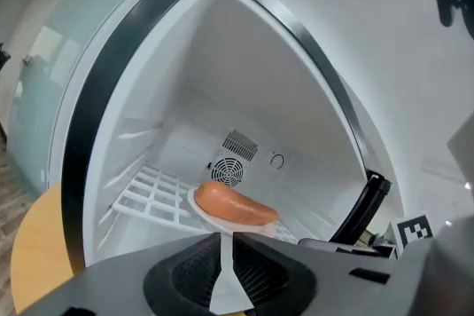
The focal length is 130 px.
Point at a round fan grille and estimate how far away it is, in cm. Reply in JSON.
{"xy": [227, 172], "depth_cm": 31.7}
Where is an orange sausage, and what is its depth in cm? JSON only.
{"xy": [234, 204], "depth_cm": 18.1}
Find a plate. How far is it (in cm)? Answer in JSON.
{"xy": [227, 224], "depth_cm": 17.8}
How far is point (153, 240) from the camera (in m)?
0.303
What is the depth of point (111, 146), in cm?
7.0
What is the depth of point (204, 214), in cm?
16.9
